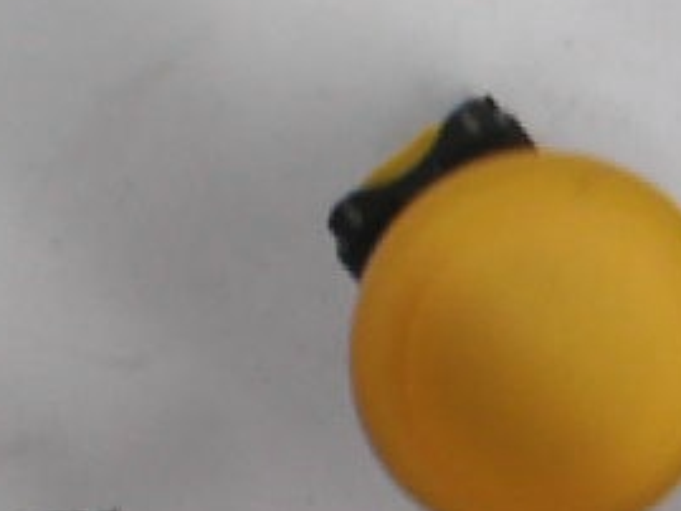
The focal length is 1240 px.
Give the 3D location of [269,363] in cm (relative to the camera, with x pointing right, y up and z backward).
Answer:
(-1.1, -1.7, -19.6)

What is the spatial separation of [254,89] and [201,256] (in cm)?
2.7

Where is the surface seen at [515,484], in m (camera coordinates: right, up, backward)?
(0.017, -0.022, -0.119)

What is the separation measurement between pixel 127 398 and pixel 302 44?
2.39 inches

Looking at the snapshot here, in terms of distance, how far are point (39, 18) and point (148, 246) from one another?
0.118 ft

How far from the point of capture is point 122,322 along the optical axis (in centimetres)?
19.6

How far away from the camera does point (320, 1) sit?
0.618 ft

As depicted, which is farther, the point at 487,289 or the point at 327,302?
the point at 327,302

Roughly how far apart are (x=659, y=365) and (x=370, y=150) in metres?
0.08

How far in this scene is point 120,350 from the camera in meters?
0.20

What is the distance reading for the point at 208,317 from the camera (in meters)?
0.20

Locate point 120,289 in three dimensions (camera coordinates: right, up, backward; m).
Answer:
(-0.033, -0.005, -0.195)

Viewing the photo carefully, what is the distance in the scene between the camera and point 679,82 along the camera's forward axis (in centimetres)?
18.9

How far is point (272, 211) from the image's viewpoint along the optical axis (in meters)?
0.19

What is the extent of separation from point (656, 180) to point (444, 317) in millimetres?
86

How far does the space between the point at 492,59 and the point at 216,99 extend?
0.04 m

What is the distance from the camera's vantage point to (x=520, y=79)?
0.19m

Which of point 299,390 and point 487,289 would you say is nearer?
point 487,289

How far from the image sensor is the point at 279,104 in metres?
0.19

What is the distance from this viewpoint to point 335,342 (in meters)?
0.20
